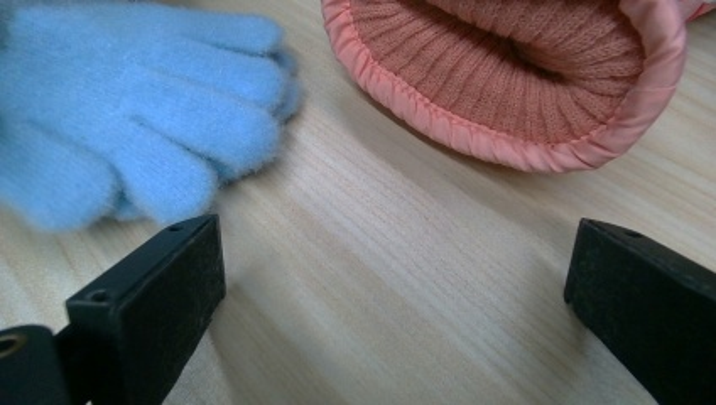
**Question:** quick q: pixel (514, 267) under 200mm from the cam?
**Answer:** Yes.

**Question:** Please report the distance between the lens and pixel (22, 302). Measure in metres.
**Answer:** Around 0.098m.

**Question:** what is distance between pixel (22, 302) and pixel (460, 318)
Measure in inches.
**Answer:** Around 4.6in.

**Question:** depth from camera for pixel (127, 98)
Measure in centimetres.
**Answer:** Around 10.2cm.

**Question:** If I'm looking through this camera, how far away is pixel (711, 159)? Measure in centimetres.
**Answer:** Around 11.8cm.

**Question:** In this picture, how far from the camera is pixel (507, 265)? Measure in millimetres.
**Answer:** Around 102mm.

